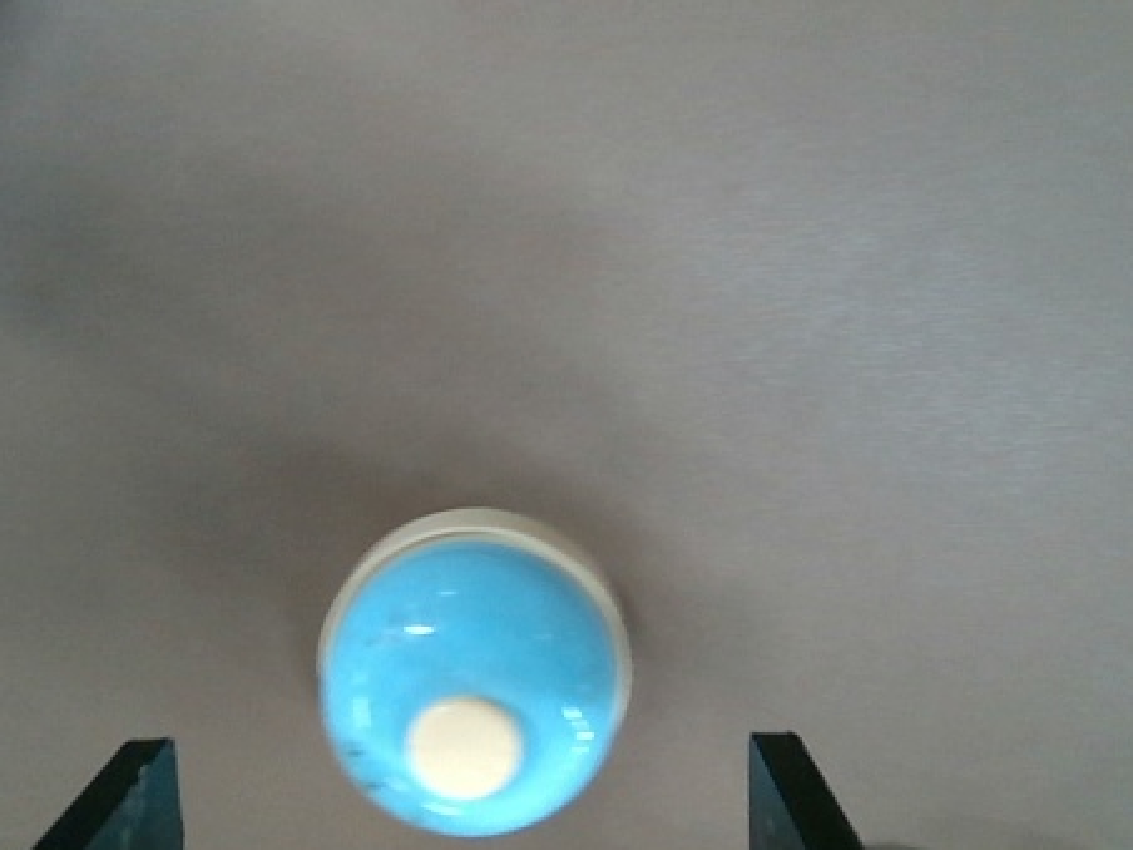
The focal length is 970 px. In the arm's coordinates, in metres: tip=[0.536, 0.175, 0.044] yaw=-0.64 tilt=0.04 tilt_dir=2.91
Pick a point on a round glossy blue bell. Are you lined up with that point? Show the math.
Round glossy blue bell: at (472, 668)
Going straight down, the gripper lands at: (467, 732)
Offset right in the image ≈ 0.001 m
Offset up in the image ≈ 0.011 m
Image right, in the arm's axes = (cos(yaw), sin(yaw)) = (cos(-0.64), sin(-0.64)) = (0.802, -0.597)
Image up, in the arm's axes = (-sin(yaw), cos(yaw)) = (0.597, 0.802)
Move = offset right · image right + offset up · image up = 0.001 · (0.802, -0.597) + 0.011 · (0.597, 0.802) = (0.007, 0.008) m
Target = tip + move = (0.536, 0.175) + (0.007, 0.008) = (0.543, 0.183) m
Distance to move = √(0.007² + 0.008²) = 0.011 m
Lined up (within 0.02 m)? 0.011 < 0.02, so yes
